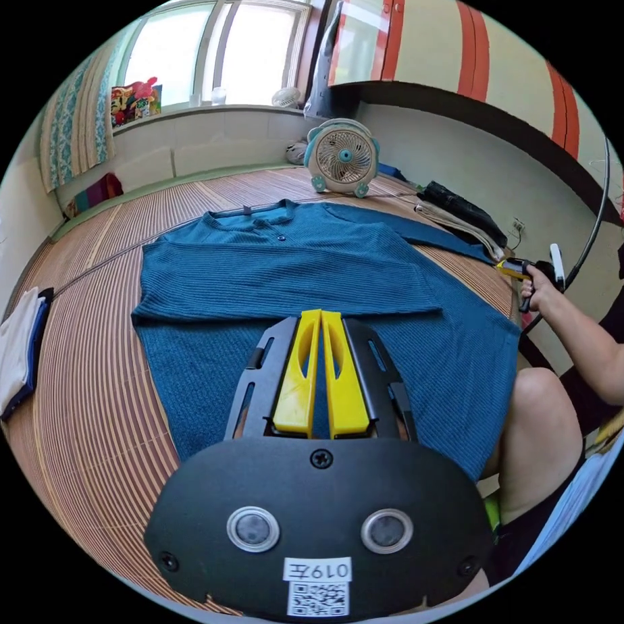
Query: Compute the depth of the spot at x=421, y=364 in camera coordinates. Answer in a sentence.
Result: The spot at x=421, y=364 has a depth from the camera of 24.7 cm.
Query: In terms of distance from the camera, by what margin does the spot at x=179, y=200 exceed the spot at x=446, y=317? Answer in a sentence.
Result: Depth-wise, the spot at x=179, y=200 exceeds the spot at x=446, y=317 by 28.5 cm.
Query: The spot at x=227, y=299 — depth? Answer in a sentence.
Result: Along the camera's viewing axis, the spot at x=227, y=299 is 26.6 cm out.
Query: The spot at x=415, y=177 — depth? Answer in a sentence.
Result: The depth of the spot at x=415, y=177 is 119.2 cm.
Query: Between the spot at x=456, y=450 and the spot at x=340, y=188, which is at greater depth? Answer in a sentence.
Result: Of the pair the spot at x=456, y=450 and the spot at x=340, y=188, the one farther out is the spot at x=340, y=188.
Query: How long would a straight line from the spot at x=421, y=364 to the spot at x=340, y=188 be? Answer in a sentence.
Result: Taking depth into account, the spot at x=421, y=364 and the spot at x=340, y=188 are 78.7 cm apart.
